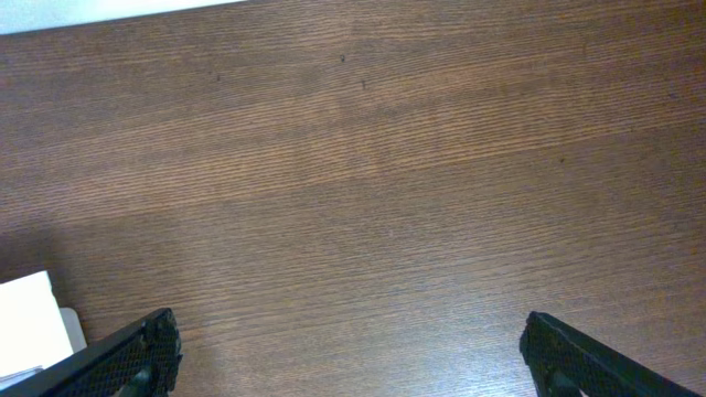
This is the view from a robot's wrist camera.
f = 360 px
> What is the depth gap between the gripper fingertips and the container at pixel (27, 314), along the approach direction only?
about 9.8 cm
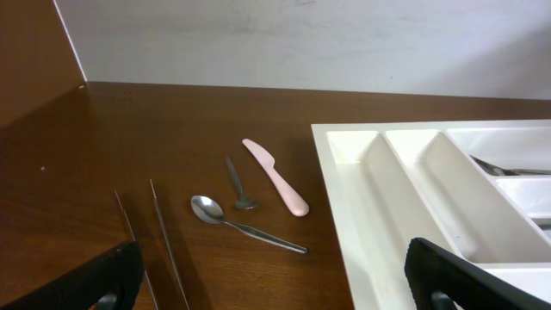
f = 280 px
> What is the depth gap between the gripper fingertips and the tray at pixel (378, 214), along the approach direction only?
about 19.1 cm
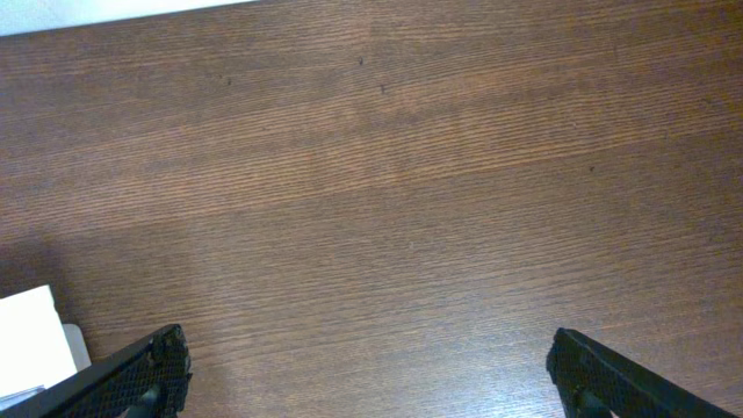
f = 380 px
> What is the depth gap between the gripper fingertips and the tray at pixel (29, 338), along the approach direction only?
about 11.2 cm
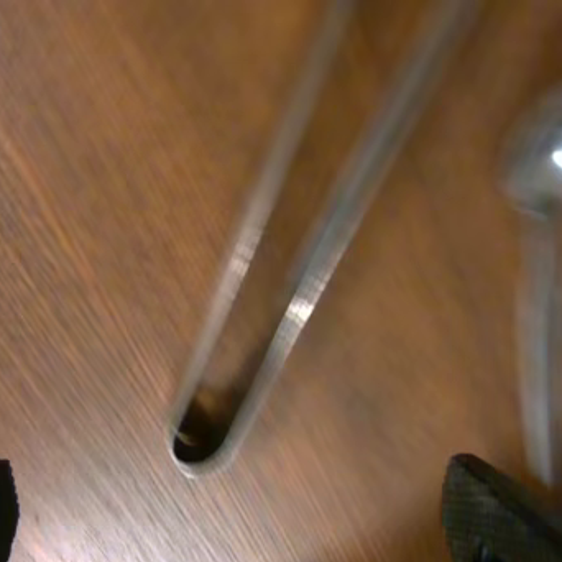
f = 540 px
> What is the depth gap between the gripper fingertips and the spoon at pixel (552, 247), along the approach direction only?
about 9.9 cm
